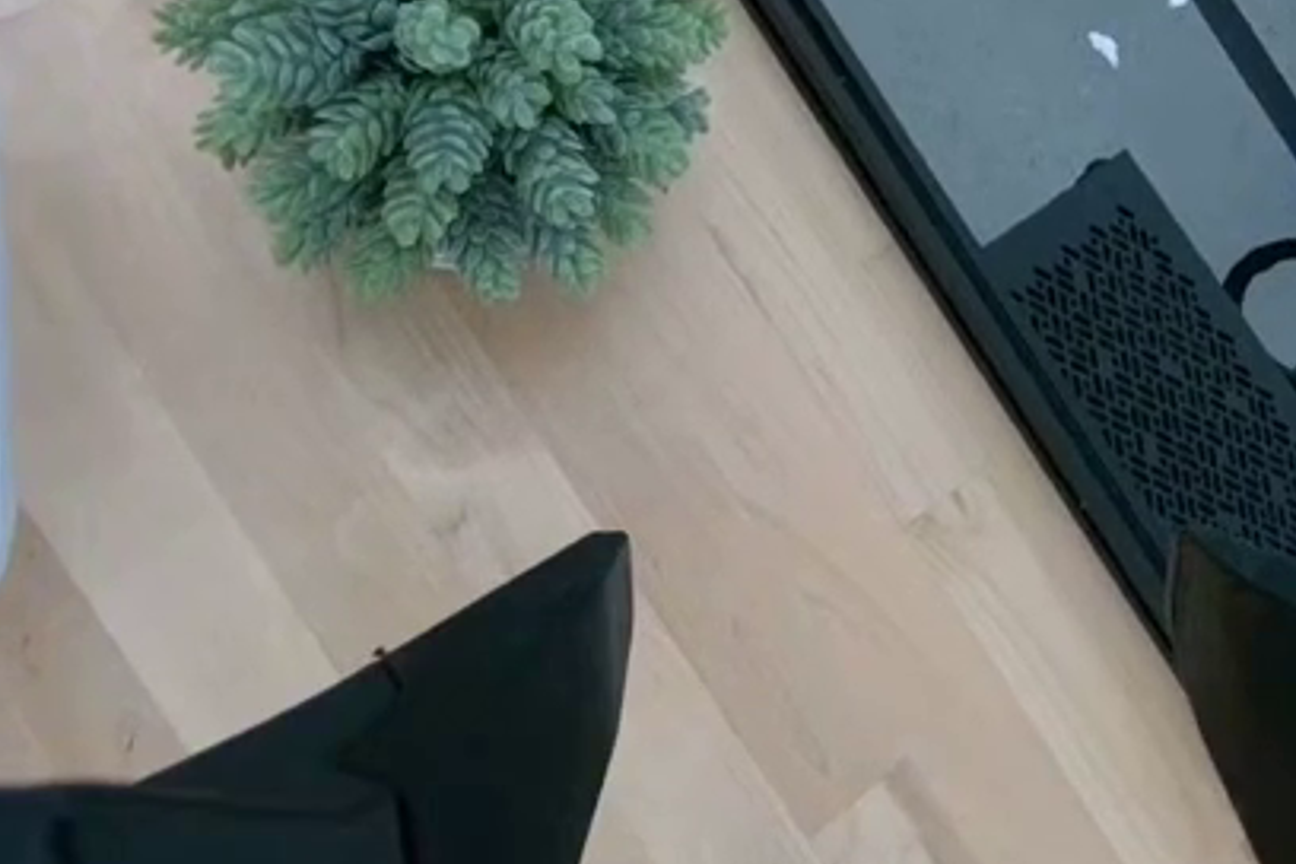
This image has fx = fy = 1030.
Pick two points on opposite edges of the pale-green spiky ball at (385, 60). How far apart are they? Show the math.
True size ≈ 13.7 cm
Edge pixels: (182, 60), (697, 60)
Size in the image = 697 - 182 = 515 px
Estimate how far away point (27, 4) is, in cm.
33.6
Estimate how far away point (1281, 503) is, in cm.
78.2
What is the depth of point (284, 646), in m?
0.326
